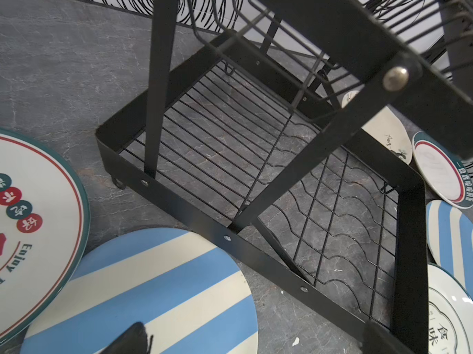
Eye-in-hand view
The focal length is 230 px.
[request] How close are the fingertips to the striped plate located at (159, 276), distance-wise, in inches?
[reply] The fingertips are 7.4 in from the striped plate located at (159, 276).
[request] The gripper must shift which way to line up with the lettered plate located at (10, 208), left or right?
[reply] Left, I think.
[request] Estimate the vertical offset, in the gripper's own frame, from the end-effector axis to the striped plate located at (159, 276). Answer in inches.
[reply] For the arm to point straight at the striped plate located at (159, 276), its up/down shift in the tool frame is 3.6 in down.
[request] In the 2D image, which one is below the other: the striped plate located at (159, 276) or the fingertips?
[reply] The fingertips appear below the striped plate located at (159, 276) in the 2D image.
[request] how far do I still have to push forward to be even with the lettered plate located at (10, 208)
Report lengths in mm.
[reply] 134 mm in the pointing direction.
